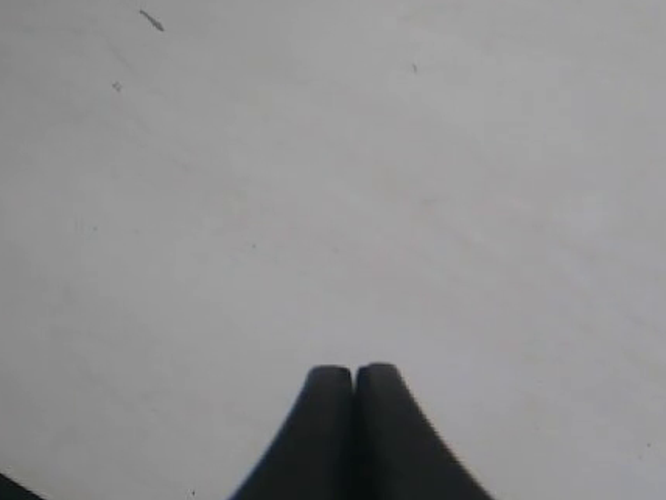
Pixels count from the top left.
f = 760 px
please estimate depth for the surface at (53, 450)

I'd say 36.1 centimeters.

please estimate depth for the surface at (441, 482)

I'd say 8.4 centimeters.

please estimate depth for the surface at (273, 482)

I'd say 8.5 centimeters.

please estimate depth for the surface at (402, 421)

I'd say 9.8 centimeters.

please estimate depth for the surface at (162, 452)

I'd say 34.7 centimeters.

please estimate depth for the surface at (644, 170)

I'd say 28.6 centimeters.

